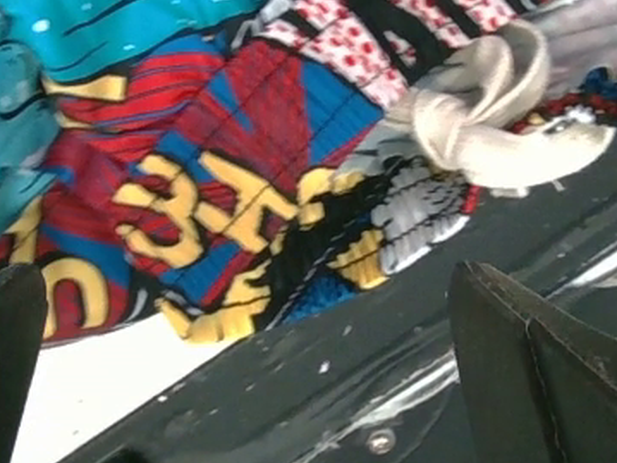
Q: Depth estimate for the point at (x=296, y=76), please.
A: 197 mm
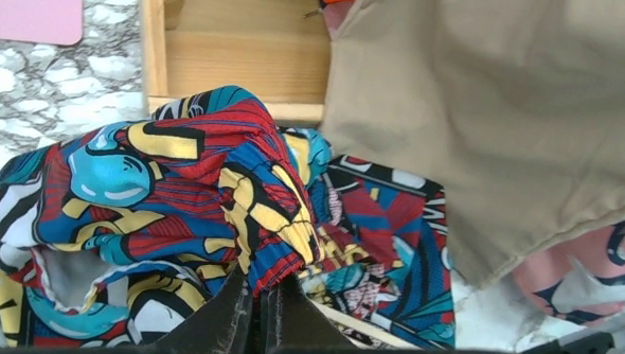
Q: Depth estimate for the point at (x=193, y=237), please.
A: 162 mm
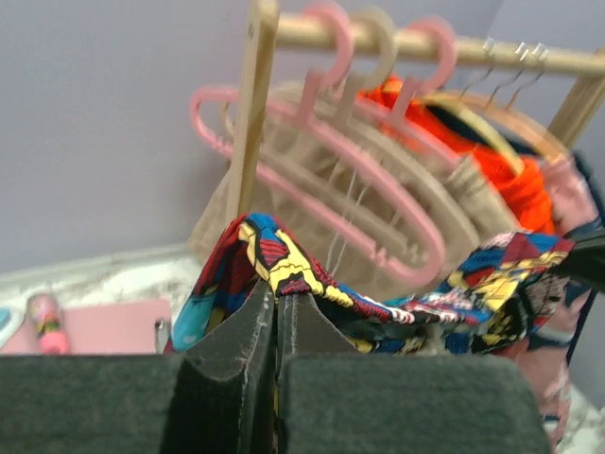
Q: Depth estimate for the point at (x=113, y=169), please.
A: 749 mm
